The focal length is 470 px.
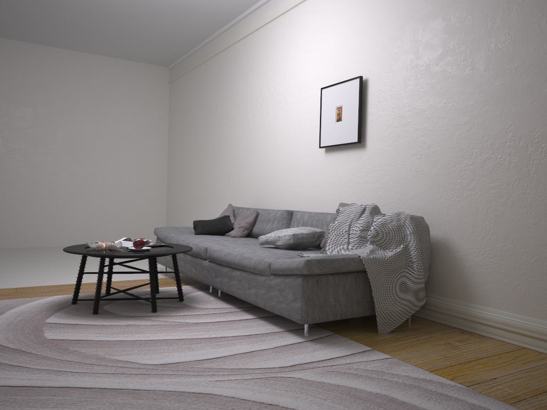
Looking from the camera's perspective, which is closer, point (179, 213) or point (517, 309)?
point (517, 309)

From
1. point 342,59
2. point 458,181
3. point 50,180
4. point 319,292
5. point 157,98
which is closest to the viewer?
point 319,292

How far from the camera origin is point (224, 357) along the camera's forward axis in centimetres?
246

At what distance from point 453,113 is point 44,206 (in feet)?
22.0

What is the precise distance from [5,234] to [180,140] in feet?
10.1

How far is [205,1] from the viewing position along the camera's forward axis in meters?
5.68

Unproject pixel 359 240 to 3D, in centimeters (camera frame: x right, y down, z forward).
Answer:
(47, 24, 327)

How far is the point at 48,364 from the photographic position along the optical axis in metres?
2.29

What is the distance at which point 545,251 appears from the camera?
2.73m

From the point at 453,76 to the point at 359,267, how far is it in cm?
151

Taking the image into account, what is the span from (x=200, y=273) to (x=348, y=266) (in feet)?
5.55

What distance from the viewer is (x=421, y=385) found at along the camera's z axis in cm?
215

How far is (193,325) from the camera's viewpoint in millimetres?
3068

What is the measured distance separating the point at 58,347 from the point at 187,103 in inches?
229

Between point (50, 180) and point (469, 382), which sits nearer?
point (469, 382)

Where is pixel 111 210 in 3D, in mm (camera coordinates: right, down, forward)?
(-3112, 87, 8136)

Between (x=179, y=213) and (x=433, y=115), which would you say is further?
(x=179, y=213)

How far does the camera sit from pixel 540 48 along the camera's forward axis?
2.78 meters

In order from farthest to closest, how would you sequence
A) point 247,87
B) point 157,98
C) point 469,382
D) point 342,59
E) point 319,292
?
1. point 157,98
2. point 247,87
3. point 342,59
4. point 319,292
5. point 469,382

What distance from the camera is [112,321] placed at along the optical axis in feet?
10.2

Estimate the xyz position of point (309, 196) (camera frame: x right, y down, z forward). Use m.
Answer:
(0.17, -0.09, 4.77)

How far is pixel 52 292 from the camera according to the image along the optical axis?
159 inches

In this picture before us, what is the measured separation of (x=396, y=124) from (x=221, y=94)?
140 inches
